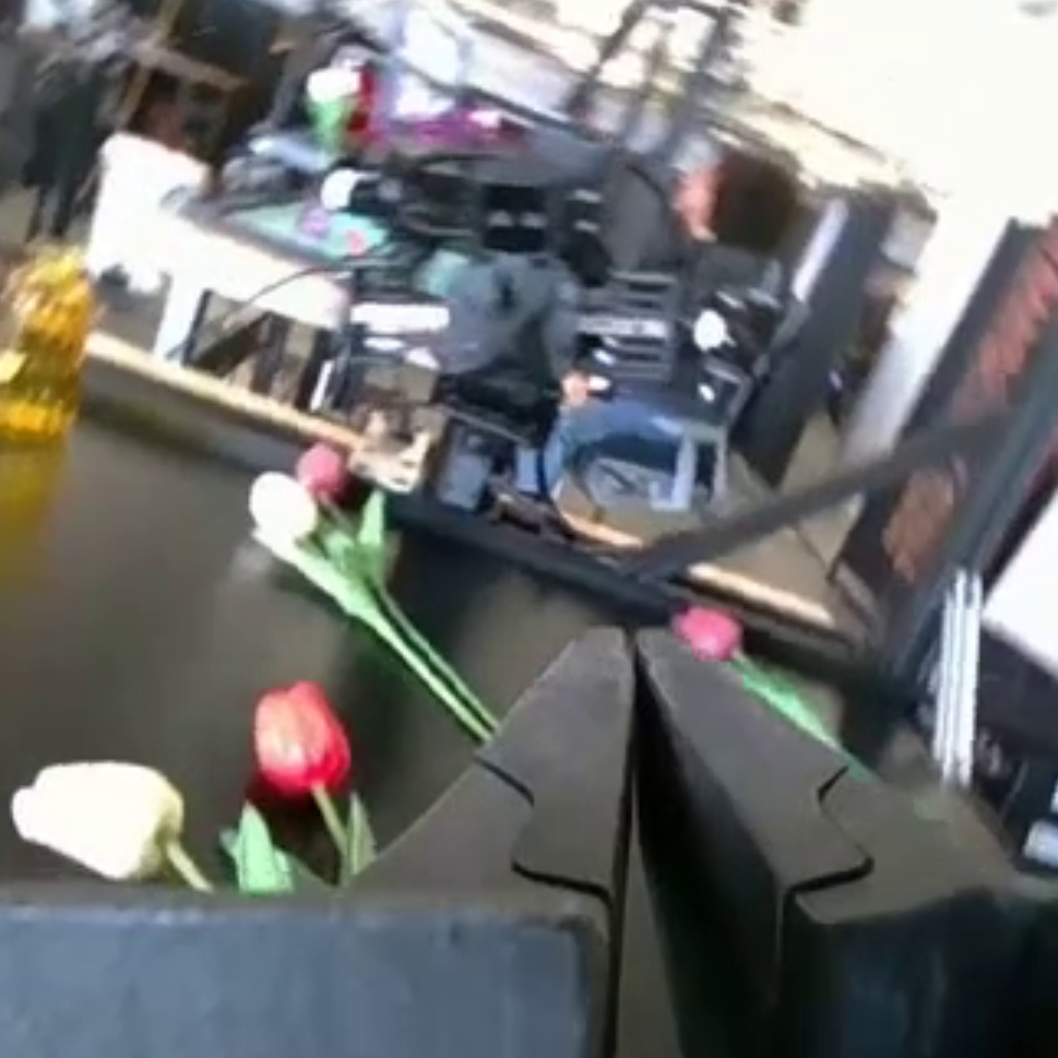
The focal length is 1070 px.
What gripper opening do I need for the red tulip near [296, 735] in cm? Just the number.
3.2

How far off is the flower near [99, 807] from whoever took this picture in cm? Just the number.
33.5

If I'm looking through this camera, how far away is the red tulip near [296, 735] in cm? Just the number.
40.7

